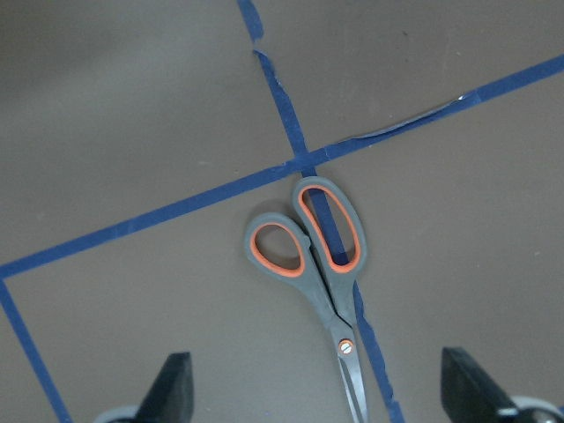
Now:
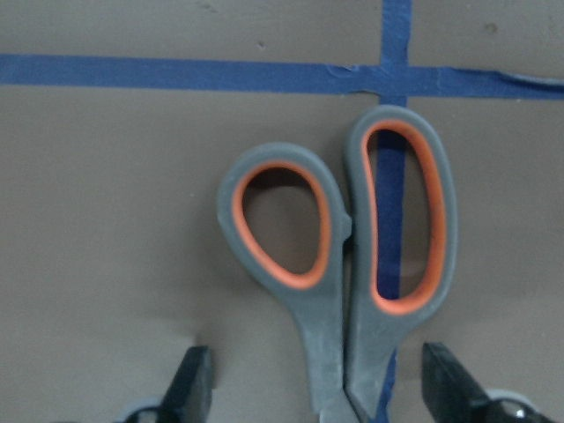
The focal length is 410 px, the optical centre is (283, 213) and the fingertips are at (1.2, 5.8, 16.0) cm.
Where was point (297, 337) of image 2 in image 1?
[303, 298]
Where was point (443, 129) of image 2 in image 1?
[338, 176]
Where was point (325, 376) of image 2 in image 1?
[325, 311]
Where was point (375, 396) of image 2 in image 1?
[352, 313]
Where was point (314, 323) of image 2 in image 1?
[309, 289]
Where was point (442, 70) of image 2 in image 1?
[326, 147]
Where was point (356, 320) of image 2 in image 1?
[328, 281]
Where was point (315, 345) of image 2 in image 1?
[313, 299]
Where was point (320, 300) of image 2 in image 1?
[308, 277]
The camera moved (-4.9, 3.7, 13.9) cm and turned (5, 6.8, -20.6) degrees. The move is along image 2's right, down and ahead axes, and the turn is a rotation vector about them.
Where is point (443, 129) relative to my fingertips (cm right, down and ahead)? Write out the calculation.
In image 1: (338, 176)
Lens distortion: small
Corrected for the turn = (338, 176) rotated by (-5, -6.8, 20.6) degrees = (293, 224)
Parallax in x = 293 - 443 = -150 px
Pixels from centre = 293 - 283 = 10 px
Depth = (focal length * move right - pixels from centre * move ahead) / parallax = (410 * (-4.9) - 10 * 13.9) / (-150) = (-2009 - 139) / (-150) = -2148 / (-150) = 14.3 cm
Right of the camera = (x - centre x) * depth / focal length = (443 - 283) * 14.3 / 410 = 5.6 cm
Down from the camera = (y - centre y) * depth / focal length = (129 - 213) * 14.3 / 410 = -2.9 cm
From the fingertips = (right, down, depth) - fingertips = (5.6, -2.9, 14.3) - (1.2, 5.8, 16.0) = (4.4, -8.7, -1.7) cm
Between the fingers? no
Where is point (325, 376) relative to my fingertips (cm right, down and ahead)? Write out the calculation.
In image 1: (325, 311)
Lens distortion: small
Corrected for the turn = (325, 311) rotated by (-5, -6.8, 20.6) degrees = (233, 349)
Parallax in x = 233 - 325 = -92 px
Pixels from centre = 233 - 283 = -50 px
Depth = (focal length * move right - pixels from centre * move ahead) / parallax = (410 * (-4.9) - (-50) * 13.9) / (-92) = (-2009 - (-695)) / (-92) = -1314 / (-92) = 14.3 cm
Right of the camera = (x - centre x) * depth / focal length = (325 - 283) * 14.3 / 410 = 1.5 cm
Down from the camera = (y - centre y) * depth / focal length = (376 - 213) * 14.3 / 410 = 5.7 cm
From the fingertips = (right, down, depth) - fingertips = (1.5, 5.7, 14.3) - (1.2, 5.8, 16.0) = (0.3, -0.1, -1.7) cm
Between the fingers? yes
